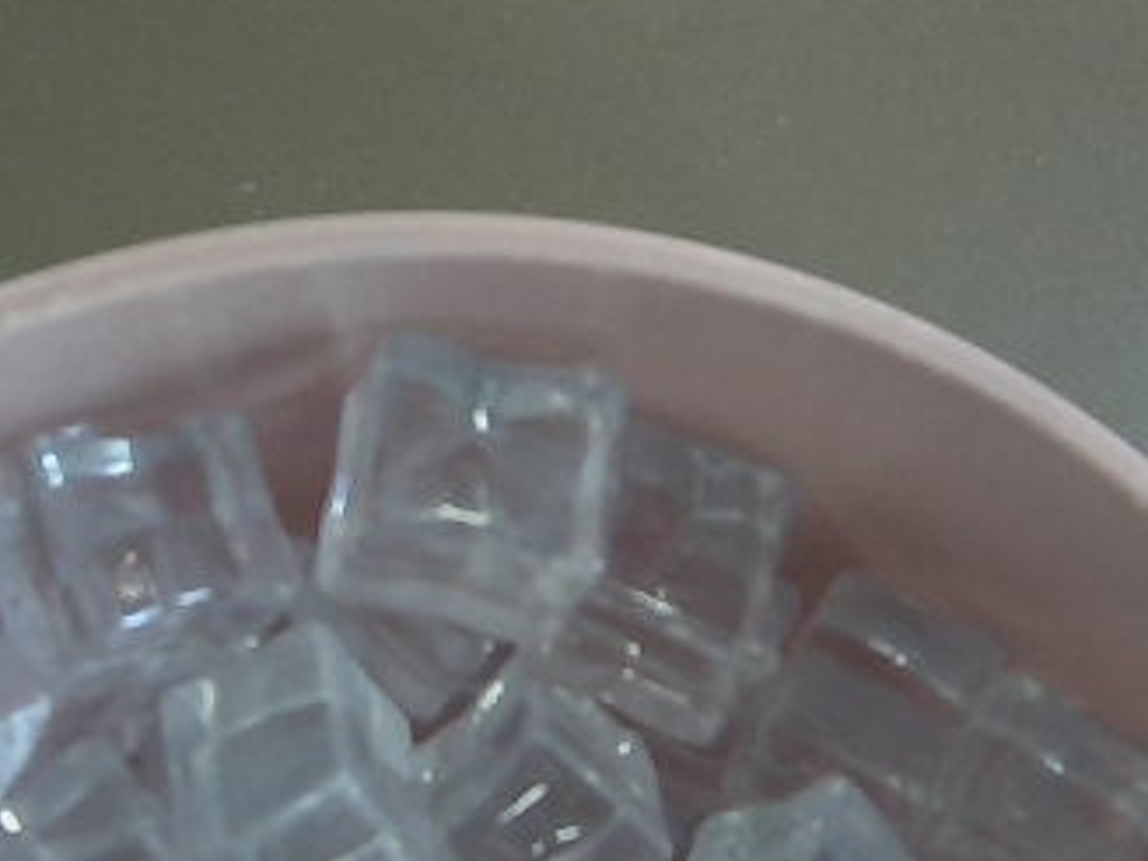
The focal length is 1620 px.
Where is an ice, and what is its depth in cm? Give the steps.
Position in the image: (467, 516)
Endpoints: (336, 461), (607, 518)
Size in the image = sqrt((607 - 336)^2 + (518 - 461)^2) = 277 px
True size: about 2.6 cm
Depth = focal length * true size / size in the image = 1620 * 2.6 / 277 = 15.2 cm
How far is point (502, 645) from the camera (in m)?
0.162
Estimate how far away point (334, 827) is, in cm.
15.9
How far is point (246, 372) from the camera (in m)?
0.148
